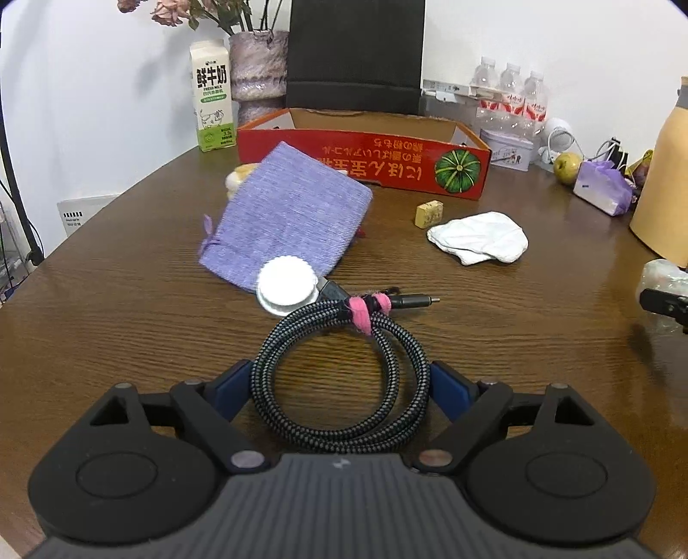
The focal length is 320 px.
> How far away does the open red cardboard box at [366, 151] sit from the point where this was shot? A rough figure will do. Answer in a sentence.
The depth of the open red cardboard box at [366, 151] is 363 millimeters.
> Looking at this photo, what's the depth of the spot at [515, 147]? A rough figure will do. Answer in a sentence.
From where the picture was taken, the spot at [515, 147] is about 520 millimeters away.
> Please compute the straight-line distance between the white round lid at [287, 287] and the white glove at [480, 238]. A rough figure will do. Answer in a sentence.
The Euclidean distance from the white round lid at [287, 287] to the white glove at [480, 238] measures 186 millimeters.
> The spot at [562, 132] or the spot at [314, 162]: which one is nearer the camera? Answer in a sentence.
Comparing the spot at [562, 132] and the spot at [314, 162], the smaller distance from the camera belongs to the spot at [314, 162].
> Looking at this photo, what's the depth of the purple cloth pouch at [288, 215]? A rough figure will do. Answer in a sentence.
The estimated depth of the purple cloth pouch at [288, 215] from the camera is 230 millimeters.
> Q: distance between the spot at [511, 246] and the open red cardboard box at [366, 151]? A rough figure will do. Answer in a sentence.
The open red cardboard box at [366, 151] lies at a distance from the spot at [511, 246] of about 204 millimeters.
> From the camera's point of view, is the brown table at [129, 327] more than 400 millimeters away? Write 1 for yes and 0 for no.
0
